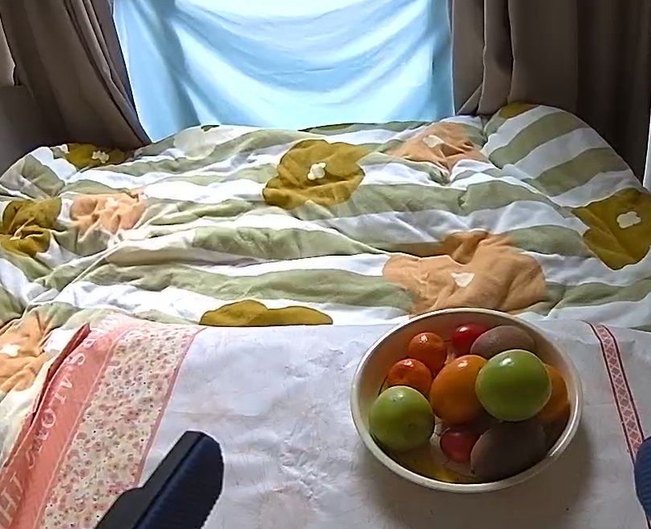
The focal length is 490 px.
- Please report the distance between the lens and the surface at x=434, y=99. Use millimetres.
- 1539 millimetres
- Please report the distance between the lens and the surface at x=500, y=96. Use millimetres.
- 1234 millimetres
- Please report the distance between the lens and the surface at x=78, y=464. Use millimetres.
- 439 millimetres
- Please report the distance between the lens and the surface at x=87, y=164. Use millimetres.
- 1484 millimetres
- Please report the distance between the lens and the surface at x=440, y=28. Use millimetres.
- 1408 millimetres
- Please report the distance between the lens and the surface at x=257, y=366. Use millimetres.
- 506 millimetres
